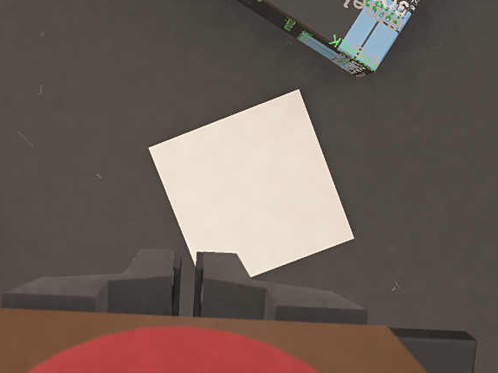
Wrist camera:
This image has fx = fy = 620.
How far off is the tile at x=254, y=186 from the hand's fingertips?
Answer: About 9.8 cm
How far off is pixel x=455, y=142 from the hand's fingertips?
Answer: About 15.1 cm
How far off is pixel x=288, y=119 from the hand's fingertips?
Answer: About 11.2 cm
